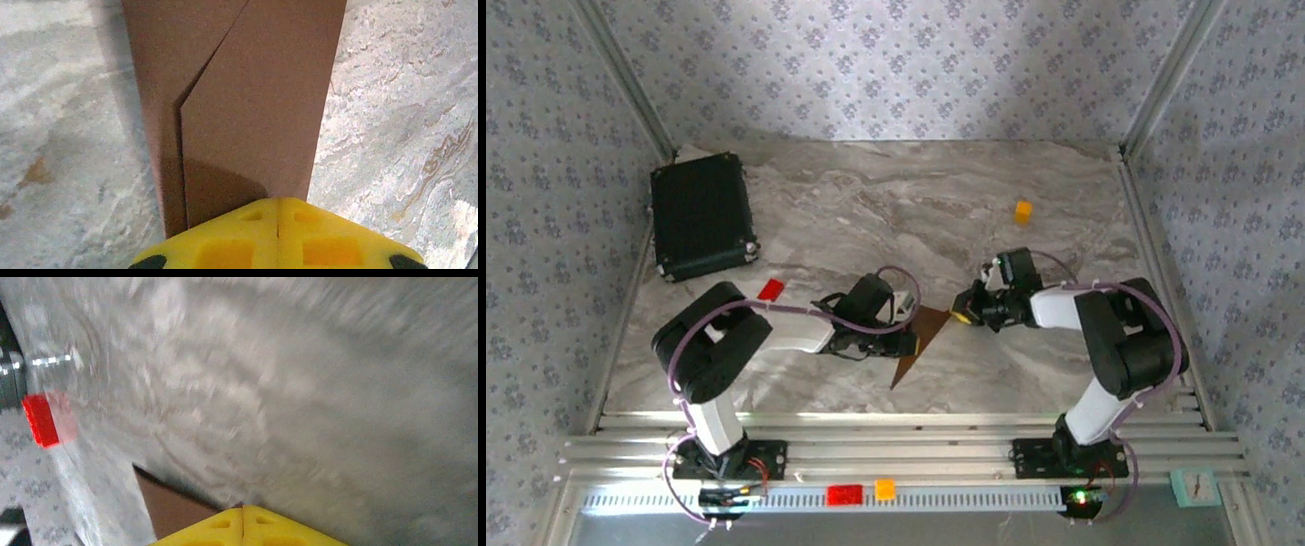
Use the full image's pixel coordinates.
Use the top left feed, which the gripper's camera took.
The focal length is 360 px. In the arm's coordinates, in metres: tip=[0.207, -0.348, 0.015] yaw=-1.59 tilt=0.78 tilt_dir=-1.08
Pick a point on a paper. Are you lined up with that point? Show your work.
Paper: pixel (249, 30)
Spot straight below the gripper: (268, 215)
Gap right in the image ~ -0.008 m
Gap up in the image ~ 0.048 m
Image right, in the arm's axes = (cos(yaw), sin(yaw)) = (cos(-1.59), sin(-1.59)) = (-0.019, -1.000)
Image up, in the arm's axes = (-sin(yaw), cos(yaw)) = (1.000, -0.019)
Move = gap right * image right + gap up * image up = -0.008 * (-0.019, -1.000) + 0.048 * (1.000, -0.019) = (0.048, 0.007) m
Target = tip + move = (0.207, -0.348) + (0.048, 0.007) = (0.255, -0.341) m
Length of the move = sqrt(0.048**2 + 0.007**2) = 0.049 m
Lined up (within 0.02 m)? 0.049 >= 0.02, so no
